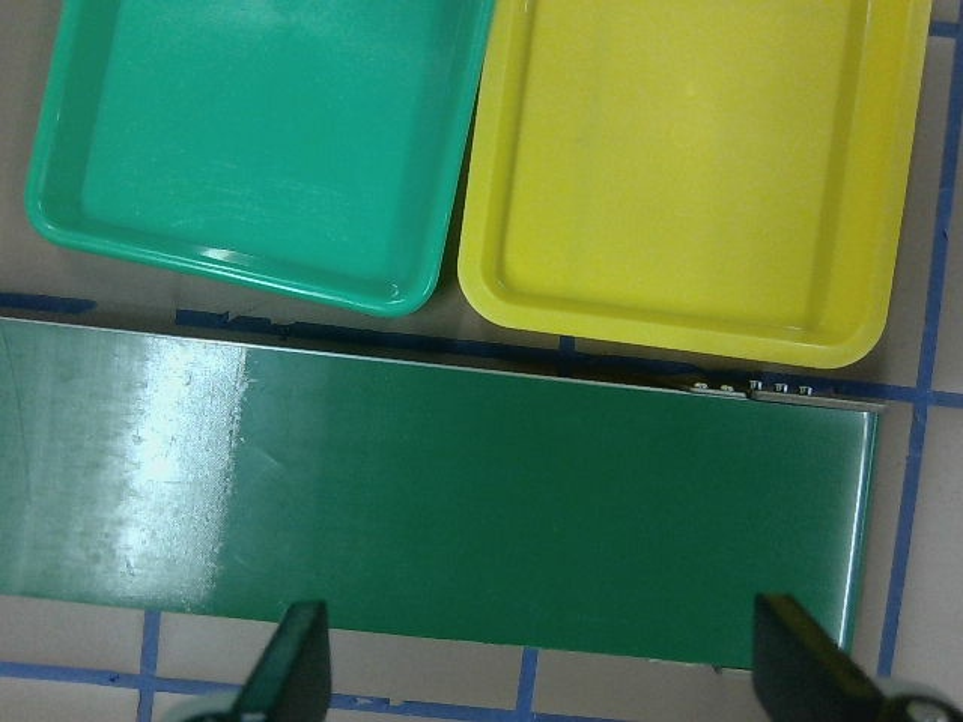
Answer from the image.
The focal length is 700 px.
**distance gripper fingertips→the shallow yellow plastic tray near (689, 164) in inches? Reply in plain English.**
Estimated at 14.0 in.

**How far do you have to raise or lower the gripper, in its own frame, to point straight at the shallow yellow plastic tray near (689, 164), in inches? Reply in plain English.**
Move 5.9 in up.

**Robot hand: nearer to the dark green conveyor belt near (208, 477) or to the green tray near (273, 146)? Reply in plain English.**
closer: the dark green conveyor belt

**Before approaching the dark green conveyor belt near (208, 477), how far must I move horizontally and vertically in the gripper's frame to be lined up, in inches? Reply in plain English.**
Go 6.3 in left and 1.1 in down.

